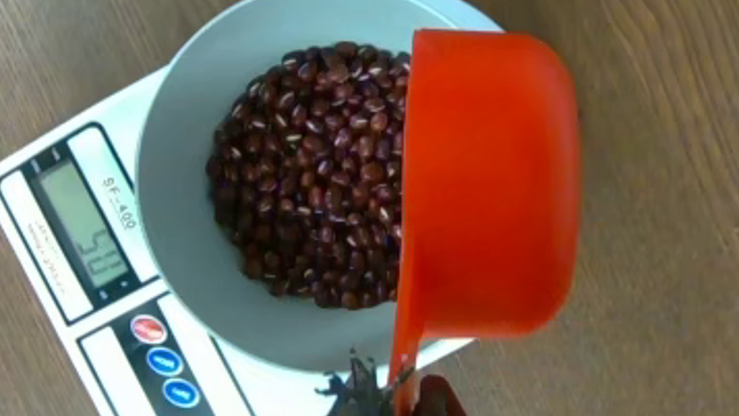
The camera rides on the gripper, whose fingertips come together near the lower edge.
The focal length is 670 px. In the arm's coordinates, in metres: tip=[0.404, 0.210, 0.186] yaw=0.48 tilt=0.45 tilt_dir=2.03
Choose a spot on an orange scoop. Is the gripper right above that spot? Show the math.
Orange scoop: pixel (489, 218)
Going straight down, the gripper lands at: (405, 268)
Gap right in the picture ≈ 0.012 m
Gap up in the picture ≈ 0.027 m
Picture right, in the arm's axes = (cos(yaw), sin(yaw)) = (cos(0.48), sin(0.48)) = (0.887, 0.462)
Picture up, in the arm's axes = (-sin(yaw), cos(yaw)) = (-0.462, 0.887)
Move = gap right · picture right + gap up · picture up = 0.012 · (0.887, 0.462) + 0.027 · (-0.462, 0.887) = (-0.002, 0.029) m
Target = tip + move = (0.404, 0.210) + (-0.002, 0.029) = (0.402, 0.239) m
Distance to move = √((-0.002)² + 0.029²) = 0.029 m
Lined up (within 0.02 m)? 0.029 ≥ 0.02, so no
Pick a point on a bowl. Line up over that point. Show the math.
Bowl: pixel (319, 11)
Going straight down, the gripper lands at: (405, 268)
Gap right in the picture ≈ -0.028 m
Gap up in the picture ≈ 0.087 m
Picture right, in the arm's axes = (cos(yaw), sin(yaw)) = (cos(0.48), sin(0.48)) = (0.887, 0.462)
Picture up, in the arm's axes = (-sin(yaw), cos(yaw)) = (-0.462, 0.887)
Move = gap right · picture right + gap up · picture up = -0.028 · (0.887, 0.462) + 0.087 · (-0.462, 0.887) = (-0.065, 0.064) m
Target = tip + move = (0.404, 0.210) + (-0.065, 0.064) = (0.339, 0.274) m
Distance to move = √((-0.065)² + 0.064²) = 0.091 m
Lined up before moving (within 0.02 m)? 0.091 ≥ 0.02, so no
